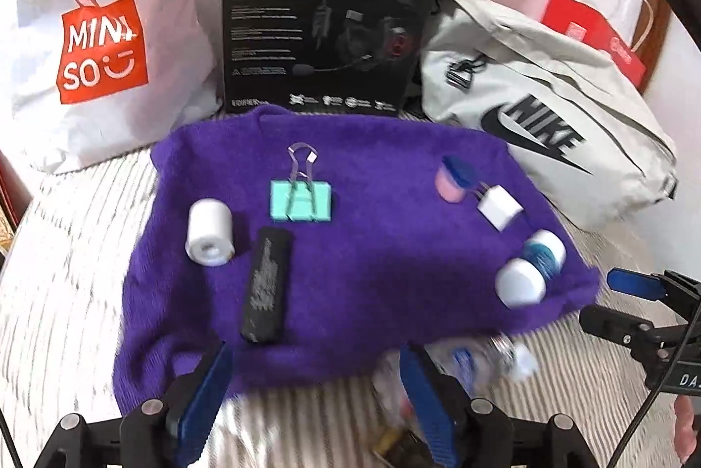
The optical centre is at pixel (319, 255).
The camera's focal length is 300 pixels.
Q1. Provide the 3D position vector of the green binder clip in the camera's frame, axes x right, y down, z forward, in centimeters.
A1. (-0.6, -4.6, 21.2)

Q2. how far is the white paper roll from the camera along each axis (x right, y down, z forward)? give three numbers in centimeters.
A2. (-6.3, -1.9, 17.1)

